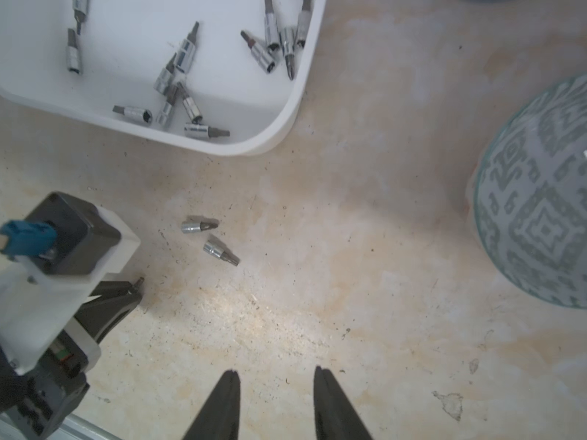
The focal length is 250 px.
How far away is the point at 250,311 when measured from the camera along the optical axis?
227mm

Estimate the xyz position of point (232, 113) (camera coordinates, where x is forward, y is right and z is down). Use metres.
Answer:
(0.213, -0.054, -0.085)

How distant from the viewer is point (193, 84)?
0.709 ft

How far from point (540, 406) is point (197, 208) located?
1.061 ft

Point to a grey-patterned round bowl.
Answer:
[554,213]

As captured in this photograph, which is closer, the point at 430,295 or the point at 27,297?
the point at 27,297

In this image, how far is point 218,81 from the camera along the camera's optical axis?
0.213m

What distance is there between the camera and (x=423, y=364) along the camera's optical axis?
0.212 meters

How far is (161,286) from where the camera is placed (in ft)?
0.775

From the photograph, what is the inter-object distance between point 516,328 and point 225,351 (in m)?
0.246

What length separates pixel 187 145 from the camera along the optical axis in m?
0.154

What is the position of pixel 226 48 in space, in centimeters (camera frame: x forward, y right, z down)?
(21.1, -5.8, -13.5)

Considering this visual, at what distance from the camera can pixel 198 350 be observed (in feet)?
0.776

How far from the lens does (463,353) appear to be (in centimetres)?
20.7

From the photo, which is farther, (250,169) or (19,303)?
(250,169)

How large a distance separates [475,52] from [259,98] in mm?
161

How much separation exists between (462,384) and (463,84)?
221mm

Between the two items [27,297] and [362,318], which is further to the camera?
[362,318]
